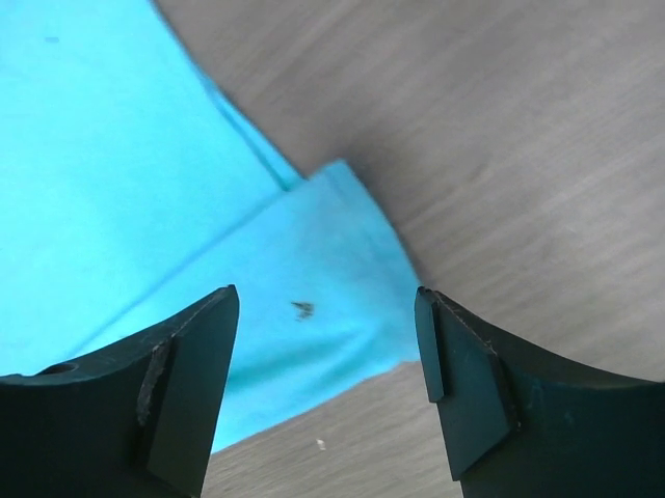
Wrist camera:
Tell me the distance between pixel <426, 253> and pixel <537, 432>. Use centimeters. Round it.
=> 15
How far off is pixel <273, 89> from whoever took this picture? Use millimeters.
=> 209
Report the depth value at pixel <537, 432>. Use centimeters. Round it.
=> 6
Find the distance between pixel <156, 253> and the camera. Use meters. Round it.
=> 0.25
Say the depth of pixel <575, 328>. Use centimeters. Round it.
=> 20
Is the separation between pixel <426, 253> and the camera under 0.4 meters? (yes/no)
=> yes
